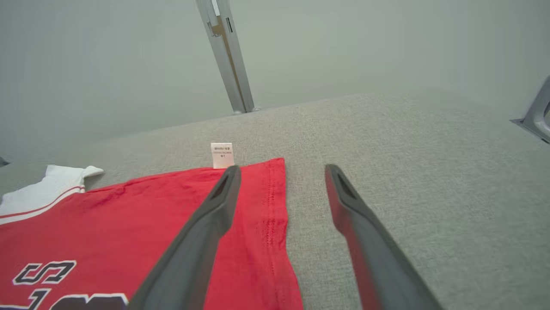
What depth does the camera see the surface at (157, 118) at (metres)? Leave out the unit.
0.719
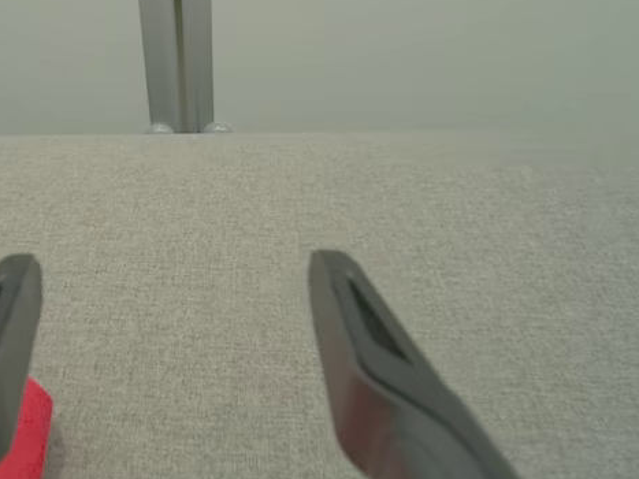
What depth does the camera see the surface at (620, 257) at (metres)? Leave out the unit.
0.354
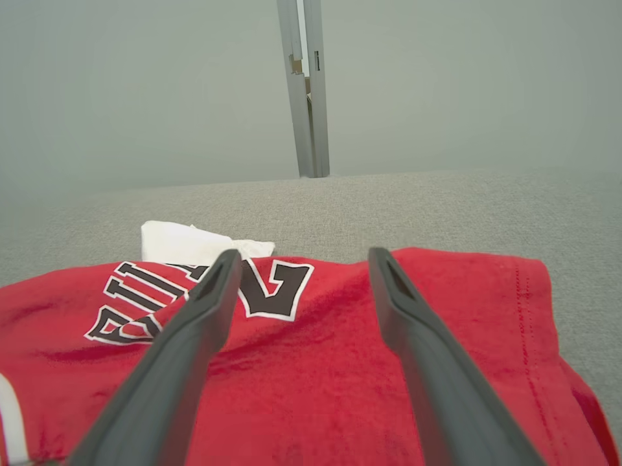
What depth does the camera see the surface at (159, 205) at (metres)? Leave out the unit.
0.417
